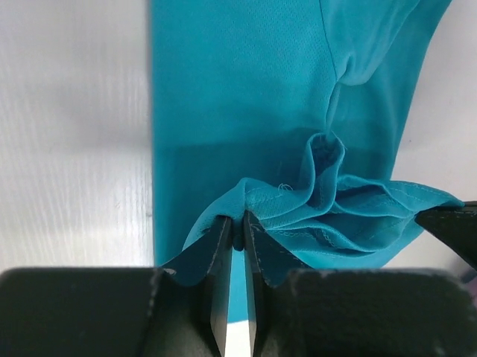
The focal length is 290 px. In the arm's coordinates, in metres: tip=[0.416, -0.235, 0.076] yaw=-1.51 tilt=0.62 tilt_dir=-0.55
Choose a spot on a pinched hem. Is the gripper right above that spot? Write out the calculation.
Pinched hem: at (261, 208)
Spot straight below the gripper: (235, 216)
Error right in the picture ≈ 0.014 m
Error up in the picture ≈ 0.002 m
Picture right, in the arm's axes = (cos(yaw), sin(yaw)) = (cos(-1.51), sin(-1.51)) = (0.061, -0.998)
Picture up, in the arm's axes = (-sin(yaw), cos(yaw)) = (0.998, 0.061)
Move = error right · picture right + error up · picture up = 0.014 · (0.061, -0.998) + 0.002 · (0.998, 0.061) = (0.003, -0.014) m
Goal = tip + move = (0.416, -0.235) + (0.003, -0.014) = (0.419, -0.249) m
Distance to move = √(0.003² + (-0.014)²) = 0.014 m
Lined up (within 0.02 m)? 0.014 < 0.02, so yes
